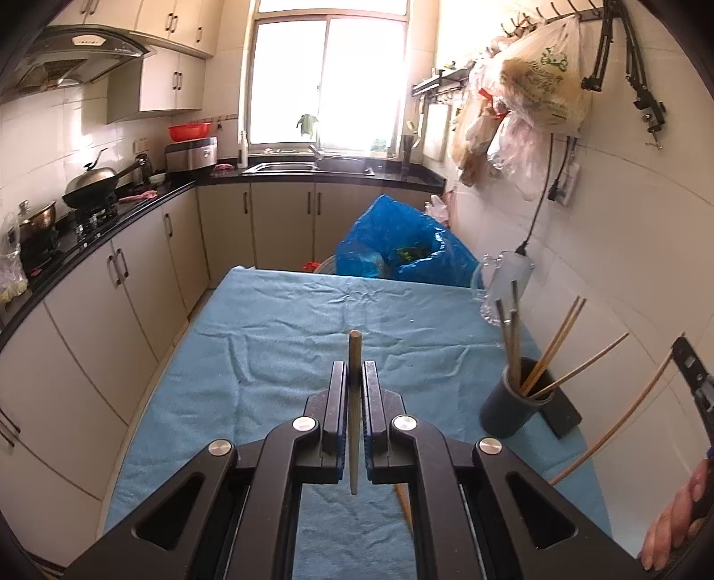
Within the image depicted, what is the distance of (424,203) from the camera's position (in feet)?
4.727

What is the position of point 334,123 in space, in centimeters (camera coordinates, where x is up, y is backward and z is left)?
(127.9, -171.0, 15.0)

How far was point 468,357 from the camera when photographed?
46.1 centimetres

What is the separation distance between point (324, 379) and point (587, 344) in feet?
1.856

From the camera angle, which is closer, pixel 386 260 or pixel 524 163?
pixel 524 163

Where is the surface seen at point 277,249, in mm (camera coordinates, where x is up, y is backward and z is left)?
(299, -1592, 466)

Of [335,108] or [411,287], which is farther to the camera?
[335,108]

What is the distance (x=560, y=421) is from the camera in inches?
13.01

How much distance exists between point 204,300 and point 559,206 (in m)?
1.890

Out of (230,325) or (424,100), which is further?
(424,100)

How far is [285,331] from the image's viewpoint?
0.476 metres

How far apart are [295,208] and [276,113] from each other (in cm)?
93.6

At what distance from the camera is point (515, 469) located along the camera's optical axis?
2.03 inches

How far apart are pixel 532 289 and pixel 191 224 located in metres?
1.665

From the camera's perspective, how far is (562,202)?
0.517m

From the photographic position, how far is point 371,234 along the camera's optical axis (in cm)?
83.2

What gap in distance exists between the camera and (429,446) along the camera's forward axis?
67 mm
